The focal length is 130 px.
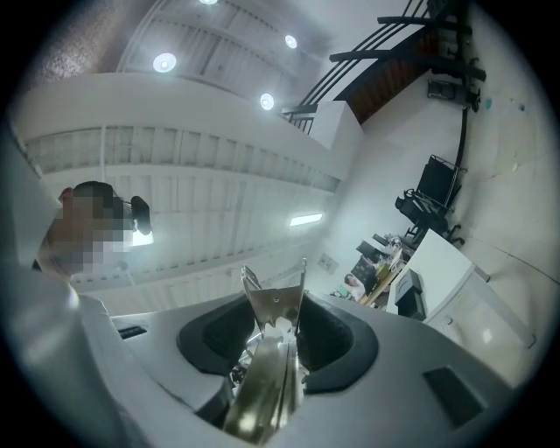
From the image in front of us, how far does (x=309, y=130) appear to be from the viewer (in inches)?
125.91

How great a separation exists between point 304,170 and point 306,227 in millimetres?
2310

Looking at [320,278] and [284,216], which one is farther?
[320,278]

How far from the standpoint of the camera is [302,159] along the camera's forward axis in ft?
9.001

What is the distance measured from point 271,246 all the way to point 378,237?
3082mm

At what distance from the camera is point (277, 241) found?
4228mm

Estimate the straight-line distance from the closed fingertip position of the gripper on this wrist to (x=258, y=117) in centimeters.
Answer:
219.5

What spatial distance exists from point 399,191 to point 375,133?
6.898 ft

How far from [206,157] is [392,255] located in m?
3.713

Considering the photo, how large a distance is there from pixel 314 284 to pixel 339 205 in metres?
3.420

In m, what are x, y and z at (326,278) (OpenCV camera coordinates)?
(1.895, 2.112, 4.887)

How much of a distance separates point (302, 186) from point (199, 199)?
2.397 m

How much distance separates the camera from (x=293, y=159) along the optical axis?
2869mm

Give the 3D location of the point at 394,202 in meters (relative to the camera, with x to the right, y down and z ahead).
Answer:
(3.487, -0.690, 3.255)

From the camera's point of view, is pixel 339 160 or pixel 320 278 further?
pixel 320 278

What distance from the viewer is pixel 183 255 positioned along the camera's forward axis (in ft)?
7.660

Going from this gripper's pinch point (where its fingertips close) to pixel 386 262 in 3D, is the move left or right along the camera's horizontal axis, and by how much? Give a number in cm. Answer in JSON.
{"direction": "right", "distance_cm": 178.6}

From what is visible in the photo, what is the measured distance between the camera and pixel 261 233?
352.7 centimetres

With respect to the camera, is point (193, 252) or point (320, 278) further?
point (320, 278)

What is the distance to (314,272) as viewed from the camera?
528.7 centimetres

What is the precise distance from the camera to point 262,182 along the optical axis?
246.4 centimetres

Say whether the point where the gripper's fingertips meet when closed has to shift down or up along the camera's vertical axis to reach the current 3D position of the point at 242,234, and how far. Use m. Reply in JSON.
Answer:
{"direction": "down", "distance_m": 0.156}

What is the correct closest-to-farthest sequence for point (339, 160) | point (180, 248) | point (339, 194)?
point (180, 248), point (339, 160), point (339, 194)

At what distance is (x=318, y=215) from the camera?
3.976 m

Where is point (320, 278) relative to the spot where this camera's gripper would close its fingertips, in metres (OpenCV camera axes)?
(1.716, 2.130, 4.984)

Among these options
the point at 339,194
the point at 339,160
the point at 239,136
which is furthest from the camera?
the point at 339,194

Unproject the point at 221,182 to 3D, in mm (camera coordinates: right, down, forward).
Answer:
(-1006, -758, 2183)
